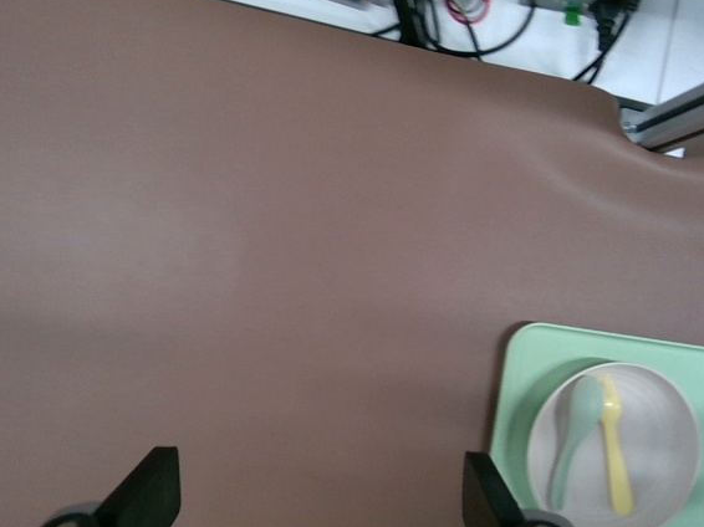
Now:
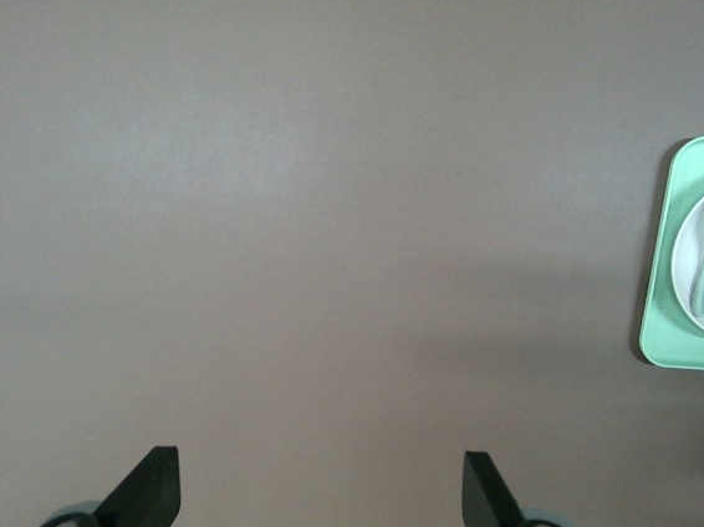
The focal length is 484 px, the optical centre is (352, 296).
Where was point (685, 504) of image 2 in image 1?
out of view
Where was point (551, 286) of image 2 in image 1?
[400, 469]
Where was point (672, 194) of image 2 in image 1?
[527, 375]
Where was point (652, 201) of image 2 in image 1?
[507, 381]
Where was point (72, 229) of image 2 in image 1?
out of view
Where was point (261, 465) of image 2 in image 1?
out of view
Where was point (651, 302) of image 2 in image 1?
hidden
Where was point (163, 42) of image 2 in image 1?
out of view
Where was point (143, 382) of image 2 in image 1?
out of view
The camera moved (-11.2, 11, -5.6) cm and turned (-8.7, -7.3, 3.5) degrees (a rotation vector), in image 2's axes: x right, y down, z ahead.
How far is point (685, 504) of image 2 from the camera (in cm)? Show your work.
Same point in image 1: out of view, so can't triangulate
Estimated depth ≈ 61.0 cm
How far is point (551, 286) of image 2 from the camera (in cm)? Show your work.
Same point in image 1: (400, 469)
Lens distortion: small
With the camera's turn undone = (400, 469) rotated by (8.7, 7.3, -3.5) degrees = (468, 388)
Disparity in y = 388 - 286 = 102 px
Pixels from centre = 388 - 296 = 92 px
Depth = (focal length · move down - pixels from centre · move ahead) / disparity = (484 · 11 - 92 · (-5.6)) / 102 = (5324 - (-515.2)) / 102 = 5839.2 / 102 = 57.2 cm
